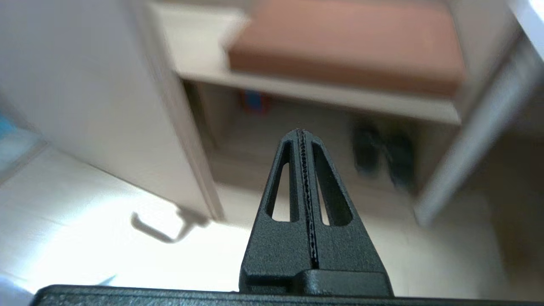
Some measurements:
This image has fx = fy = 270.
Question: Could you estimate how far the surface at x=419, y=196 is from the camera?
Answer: I'd estimate 0.972 m.

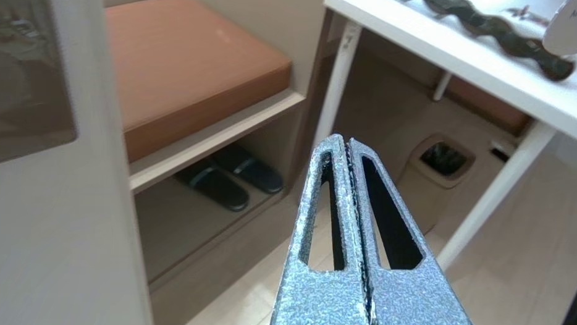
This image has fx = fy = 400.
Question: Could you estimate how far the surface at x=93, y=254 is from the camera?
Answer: I'd estimate 0.355 m.

